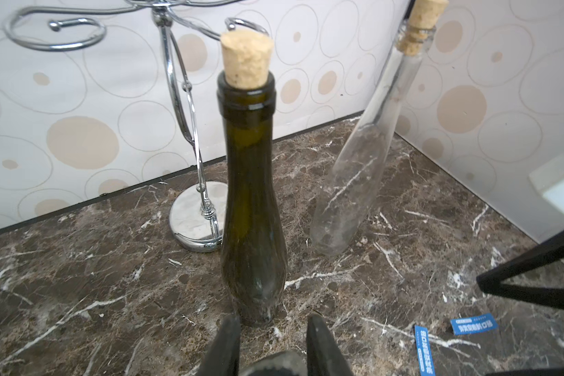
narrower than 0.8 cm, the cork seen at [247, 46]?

No

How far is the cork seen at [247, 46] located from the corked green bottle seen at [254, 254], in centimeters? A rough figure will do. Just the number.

14

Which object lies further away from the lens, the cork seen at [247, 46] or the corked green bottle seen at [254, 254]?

corked green bottle

